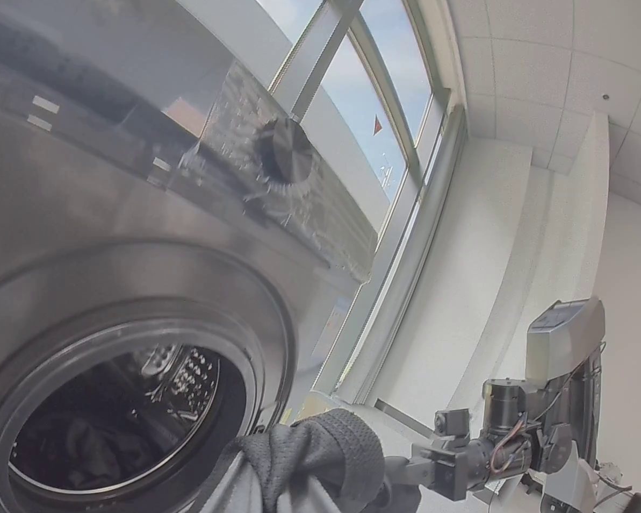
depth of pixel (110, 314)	15.6 cm
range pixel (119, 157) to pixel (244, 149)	9.2 cm
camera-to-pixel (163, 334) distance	19.3 cm
